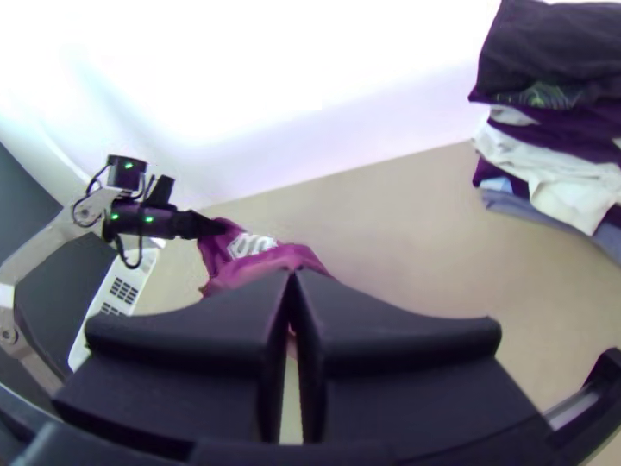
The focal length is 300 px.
<question>The spot at pixel (x=52, y=217) is how far from the camera? Tell me briefly.</question>
<answer>Its depth is about 1203 mm.</answer>
<question>How far off is the spot at pixel (x=492, y=252) from whoever took this picture? Tell me briefly.</question>
<answer>339 mm, roughly.</answer>
<question>Quick sanity check: the spot at pixel (x=353, y=120) more than 1300 mm out from the camera? (Y/N)</question>
<answer>N</answer>
<question>Is it the case that the spot at pixel (x=362, y=284) lies farther from the camera than the spot at pixel (x=333, y=120)? (Y/N)</question>
<answer>N</answer>
<question>Estimate how far the spot at pixel (x=353, y=120) lies from the spot at pixel (x=145, y=359) in the physical scene. Tell me briefly.</question>
<answer>That's roughly 591 mm.</answer>
<question>What depth does the camera see the spot at pixel (x=235, y=162) at? Tell me briefly.</question>
<answer>Depth: 740 mm.</answer>
<question>17 mm: is the spot at pixel (x=145, y=359) farther than that from the camera? (Y/N)</question>
<answer>Y</answer>
